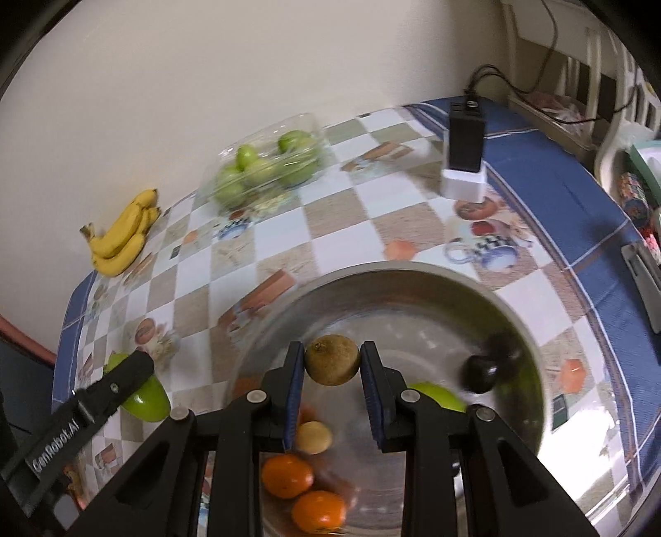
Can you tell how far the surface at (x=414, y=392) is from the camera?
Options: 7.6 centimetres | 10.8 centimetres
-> 7.6 centimetres
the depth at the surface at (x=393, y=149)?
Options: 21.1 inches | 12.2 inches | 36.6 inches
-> 12.2 inches
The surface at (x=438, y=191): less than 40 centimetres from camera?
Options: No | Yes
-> Yes
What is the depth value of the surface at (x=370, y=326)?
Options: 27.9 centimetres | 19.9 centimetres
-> 19.9 centimetres
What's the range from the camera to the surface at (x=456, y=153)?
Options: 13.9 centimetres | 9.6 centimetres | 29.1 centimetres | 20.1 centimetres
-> 20.1 centimetres
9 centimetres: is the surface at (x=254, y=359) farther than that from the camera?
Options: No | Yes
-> Yes
